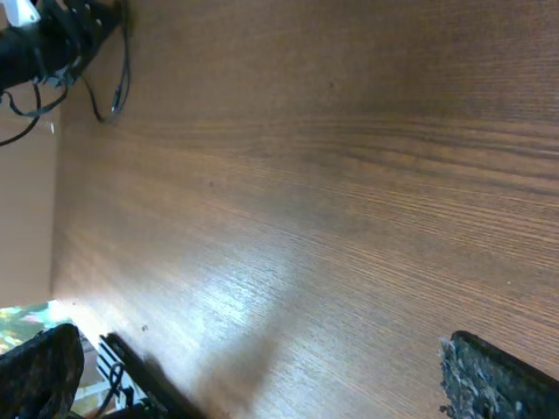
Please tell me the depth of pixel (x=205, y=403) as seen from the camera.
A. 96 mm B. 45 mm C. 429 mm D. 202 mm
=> C
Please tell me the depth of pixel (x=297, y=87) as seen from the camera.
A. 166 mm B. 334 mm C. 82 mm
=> B
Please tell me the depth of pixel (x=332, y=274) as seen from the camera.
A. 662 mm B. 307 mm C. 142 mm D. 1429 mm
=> B
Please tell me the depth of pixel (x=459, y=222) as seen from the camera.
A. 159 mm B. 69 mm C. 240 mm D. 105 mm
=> C
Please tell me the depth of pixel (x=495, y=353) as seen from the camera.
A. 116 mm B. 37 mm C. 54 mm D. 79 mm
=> D
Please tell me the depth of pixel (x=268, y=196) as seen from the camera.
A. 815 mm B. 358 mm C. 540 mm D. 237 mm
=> B
